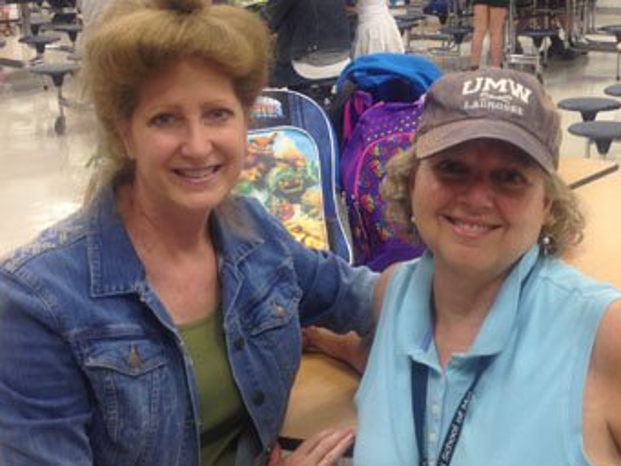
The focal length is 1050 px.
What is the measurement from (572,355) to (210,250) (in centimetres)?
57

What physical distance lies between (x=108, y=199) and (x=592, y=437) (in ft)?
2.41

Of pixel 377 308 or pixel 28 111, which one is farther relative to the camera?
pixel 28 111

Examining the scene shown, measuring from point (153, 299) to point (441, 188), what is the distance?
1.35ft

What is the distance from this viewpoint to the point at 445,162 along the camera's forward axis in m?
1.39

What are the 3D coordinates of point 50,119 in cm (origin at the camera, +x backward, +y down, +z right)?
(-820, -86, -197)

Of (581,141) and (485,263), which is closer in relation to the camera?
(485,263)

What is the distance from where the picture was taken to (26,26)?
10.6 meters

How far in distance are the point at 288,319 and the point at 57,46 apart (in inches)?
351

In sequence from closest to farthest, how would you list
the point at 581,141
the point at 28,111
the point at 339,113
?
the point at 339,113 → the point at 581,141 → the point at 28,111

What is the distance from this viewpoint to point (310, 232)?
2.09 m

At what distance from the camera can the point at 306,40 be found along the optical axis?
18.4ft

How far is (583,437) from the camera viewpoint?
123 centimetres

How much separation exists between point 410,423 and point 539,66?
8.41 metres

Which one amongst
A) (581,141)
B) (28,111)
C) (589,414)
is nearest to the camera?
(589,414)

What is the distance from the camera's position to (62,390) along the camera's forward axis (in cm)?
136

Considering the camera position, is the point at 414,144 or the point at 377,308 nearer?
the point at 414,144

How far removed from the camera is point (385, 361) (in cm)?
143

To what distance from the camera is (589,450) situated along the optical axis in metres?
1.23

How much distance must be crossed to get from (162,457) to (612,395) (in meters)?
0.62

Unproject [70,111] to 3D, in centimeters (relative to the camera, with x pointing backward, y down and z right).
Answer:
(-837, -94, -186)

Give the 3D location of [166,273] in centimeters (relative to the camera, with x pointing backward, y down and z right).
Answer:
(-150, 6, -20)

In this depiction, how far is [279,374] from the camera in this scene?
5.10ft
